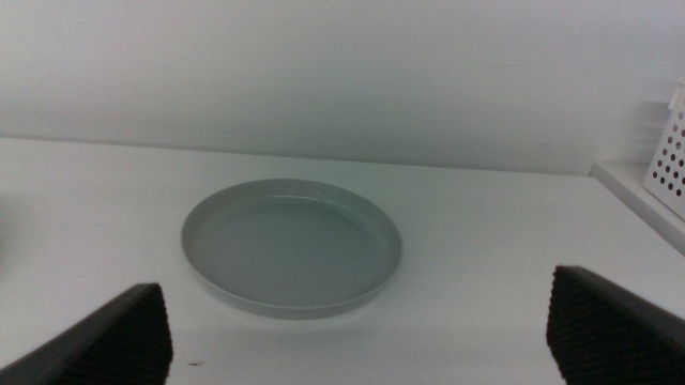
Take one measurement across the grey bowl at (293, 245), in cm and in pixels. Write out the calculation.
Actual size ≈ 18.7 cm
Opposite edges: (183, 249), (400, 249)
Size in the image = 400 − 183 = 217 px
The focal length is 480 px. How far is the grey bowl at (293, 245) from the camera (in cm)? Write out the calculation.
Depth = focal length × actual size ÷ size in the image = 480 × 18.7 ÷ 217 = 41.4 cm
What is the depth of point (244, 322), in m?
0.347
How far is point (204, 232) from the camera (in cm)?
43.1
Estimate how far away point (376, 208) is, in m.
0.476
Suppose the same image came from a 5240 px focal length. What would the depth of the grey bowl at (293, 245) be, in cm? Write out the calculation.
Depth = focal length × actual size ÷ size in the image = 5240 × 18.7 ÷ 217 = 451.6 cm
